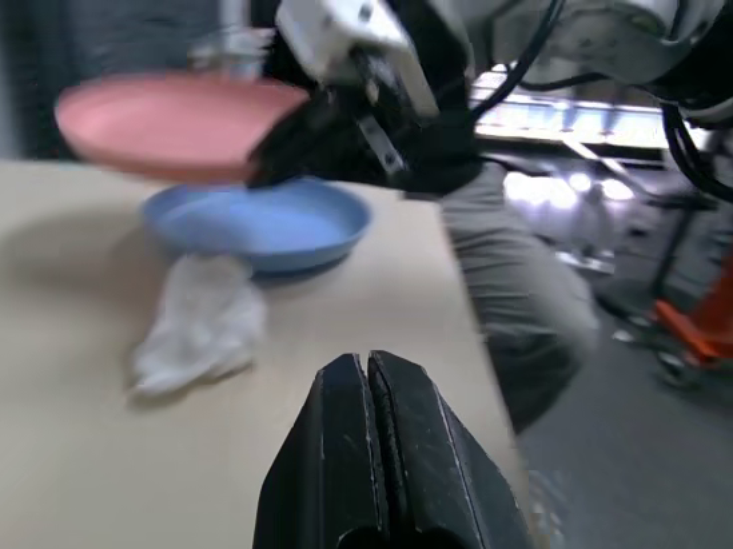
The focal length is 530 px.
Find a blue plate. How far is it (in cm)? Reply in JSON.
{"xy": [298, 226], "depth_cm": 45.6}
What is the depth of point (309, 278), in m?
0.383
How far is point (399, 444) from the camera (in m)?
0.067
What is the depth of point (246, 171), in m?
0.312
